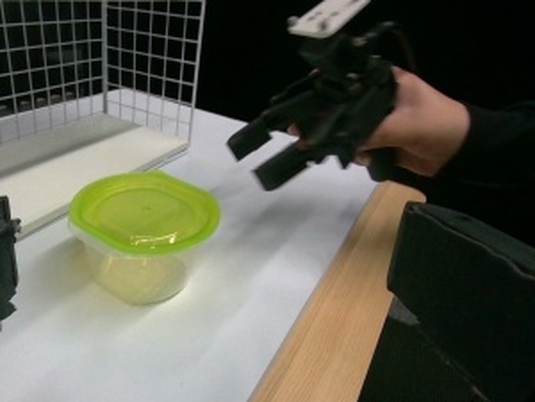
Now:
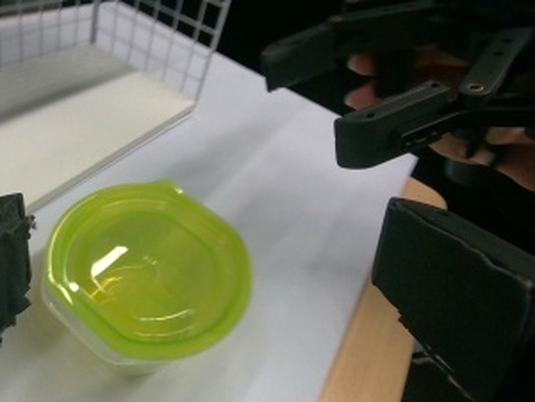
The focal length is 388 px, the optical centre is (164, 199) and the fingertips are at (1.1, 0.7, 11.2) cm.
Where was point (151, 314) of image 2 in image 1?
[146, 237]
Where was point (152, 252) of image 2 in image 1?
[146, 208]
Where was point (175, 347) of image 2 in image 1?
[164, 248]
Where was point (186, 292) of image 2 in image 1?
[171, 225]
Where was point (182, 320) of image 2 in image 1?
[169, 238]
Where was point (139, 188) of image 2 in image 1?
[135, 174]
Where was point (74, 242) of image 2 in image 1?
[86, 204]
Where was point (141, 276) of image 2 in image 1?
[139, 220]
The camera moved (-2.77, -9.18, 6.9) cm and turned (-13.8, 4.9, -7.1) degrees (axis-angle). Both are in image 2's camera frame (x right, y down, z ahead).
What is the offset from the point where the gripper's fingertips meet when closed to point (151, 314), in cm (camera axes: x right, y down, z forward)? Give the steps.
Same point in image 1: (146, 237)
Lens distortion: small
With the camera's turn undone = (146, 237) rotated by (13.8, -4.9, 7.1) degrees = (113, 138)
Disparity in y = 138 − 314 = -176 px
Pixels from centre = 138 − 199 = -61 px
Depth = (focal length × move down − pixels from centre × move ahead) ÷ disparity = (388 × (-9.18) − (-61) × 6.9) ÷ (-176) = (-3561.84 − (-420.9)) ÷ (-176) = -3140.94 ÷ (-176) = 17.8 cm
Right of the camera = (x − centre x) × depth ÷ focal length = (151 − 164) × 17.8 ÷ 388 = -0.6 cm
Down from the camera = (y − centre y) × depth ÷ focal length = (314 − 199) × 17.8 ÷ 388 = 5.3 cm
From the fingertips = (right, down, depth) − fingertips = (-0.6, 5.3, 17.8) − (1.1, 0.7, 11.2) = (-1.7, 4.6, 6.6) cm
Between the fingers? no
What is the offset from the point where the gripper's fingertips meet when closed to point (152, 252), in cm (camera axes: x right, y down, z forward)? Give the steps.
Same point in image 1: (146, 208)
Lens distortion: small
With the camera's turn undone = (146, 208) rotated by (13.8, -4.9, 7.1) degrees = (117, 109)
Disparity in y = 109 − 252 = -143 px
Pixels from centre = 109 − 199 = -90 px
Depth = (focal length × move down − pixels from centre × move ahead) ÷ disparity = (388 × (-9.18) − (-90) × 6.9) ÷ (-143) = (-3561.84 − (-621)) ÷ (-143) = -2940.84 ÷ (-143) = 20.6 cm
Right of the camera = (x − centre x) × depth ÷ focal length = (152 − 164) × 20.6 ÷ 388 = -0.6 cm
Down from the camera = (y − centre y) × depth ÷ focal length = (252 − 199) × 20.6 ÷ 388 = 2.8 cm
From the fingertips = (right, down, depth) − fingertips = (-0.6, 2.8, 20.6) − (1.1, 0.7, 11.2) = (-1.7, 2.1, 9.4) cm
Between the fingers? no
